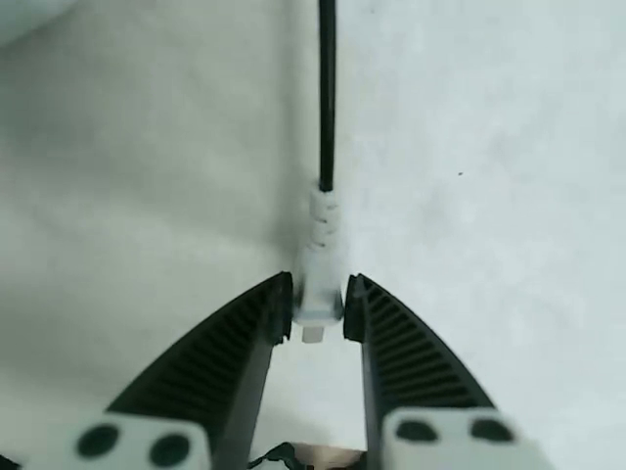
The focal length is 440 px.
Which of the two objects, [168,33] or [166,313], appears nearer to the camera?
[168,33]

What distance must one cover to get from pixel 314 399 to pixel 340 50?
14.2cm

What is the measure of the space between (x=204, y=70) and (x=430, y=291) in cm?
9.3

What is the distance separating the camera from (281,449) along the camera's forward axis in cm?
20.9

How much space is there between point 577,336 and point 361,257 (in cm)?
8.6

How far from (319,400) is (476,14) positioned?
6.01 inches

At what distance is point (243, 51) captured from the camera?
0.097 meters

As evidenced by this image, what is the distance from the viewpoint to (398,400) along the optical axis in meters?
0.086

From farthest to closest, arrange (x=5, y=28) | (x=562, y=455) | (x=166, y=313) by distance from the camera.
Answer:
(x=562, y=455)
(x=166, y=313)
(x=5, y=28)

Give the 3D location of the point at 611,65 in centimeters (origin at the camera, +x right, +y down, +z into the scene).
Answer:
(6.4, -3.8, 9.7)

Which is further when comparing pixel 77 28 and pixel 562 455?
pixel 562 455

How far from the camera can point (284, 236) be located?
13.0 centimetres

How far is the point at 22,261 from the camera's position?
139mm

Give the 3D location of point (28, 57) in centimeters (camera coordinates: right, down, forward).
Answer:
(-6.6, -4.0, 9.9)

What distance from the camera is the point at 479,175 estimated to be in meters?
0.115

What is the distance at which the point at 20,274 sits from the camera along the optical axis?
142 millimetres

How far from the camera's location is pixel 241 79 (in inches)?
3.97

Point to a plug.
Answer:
[322,246]
